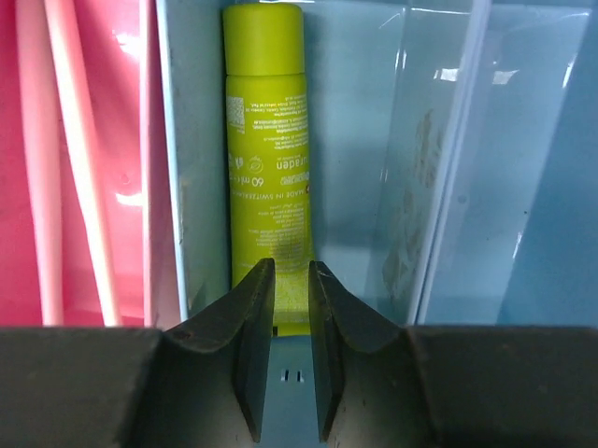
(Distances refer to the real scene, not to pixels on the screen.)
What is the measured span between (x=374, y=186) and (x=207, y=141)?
80mm

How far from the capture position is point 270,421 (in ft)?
0.525

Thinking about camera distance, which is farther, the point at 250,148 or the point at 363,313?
the point at 250,148

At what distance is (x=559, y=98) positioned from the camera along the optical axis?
0.153m

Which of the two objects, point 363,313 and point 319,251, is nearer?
point 363,313

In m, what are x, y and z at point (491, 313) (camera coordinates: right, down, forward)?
(0.104, 0.048, 0.195)

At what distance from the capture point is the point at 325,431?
0.094m

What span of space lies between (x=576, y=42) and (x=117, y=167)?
0.658 ft

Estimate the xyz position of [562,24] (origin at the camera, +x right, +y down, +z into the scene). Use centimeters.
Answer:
(10.4, -7.8, 14.3)

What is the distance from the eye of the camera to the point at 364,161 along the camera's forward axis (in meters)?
0.165

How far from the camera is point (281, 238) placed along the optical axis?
0.150 meters

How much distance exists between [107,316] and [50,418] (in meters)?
0.114

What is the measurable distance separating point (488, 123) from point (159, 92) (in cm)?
13.5

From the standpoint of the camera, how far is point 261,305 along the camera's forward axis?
0.111 meters

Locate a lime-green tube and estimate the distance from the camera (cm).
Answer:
[266, 140], 13.5 cm

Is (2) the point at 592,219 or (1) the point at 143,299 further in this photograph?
(1) the point at 143,299

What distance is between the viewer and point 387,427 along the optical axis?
0.150ft

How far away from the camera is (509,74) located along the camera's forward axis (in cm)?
15.1
